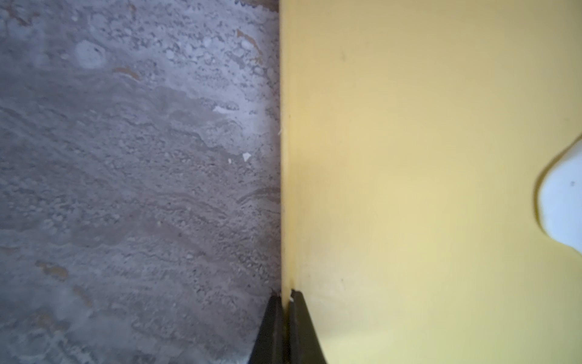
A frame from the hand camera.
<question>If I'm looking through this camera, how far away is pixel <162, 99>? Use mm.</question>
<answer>Looks like 86 millimetres.</answer>
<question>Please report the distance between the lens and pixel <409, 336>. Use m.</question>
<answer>I'd say 0.102 metres.</answer>
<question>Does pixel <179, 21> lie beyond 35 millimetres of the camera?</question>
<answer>yes</answer>
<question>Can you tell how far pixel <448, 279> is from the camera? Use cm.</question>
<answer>Estimated at 10.3 centimetres.</answer>
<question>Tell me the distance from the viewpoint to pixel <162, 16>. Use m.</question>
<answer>The camera is 0.084 metres from pixel <162, 16>.</answer>
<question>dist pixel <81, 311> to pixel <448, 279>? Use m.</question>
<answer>~0.170 metres</answer>
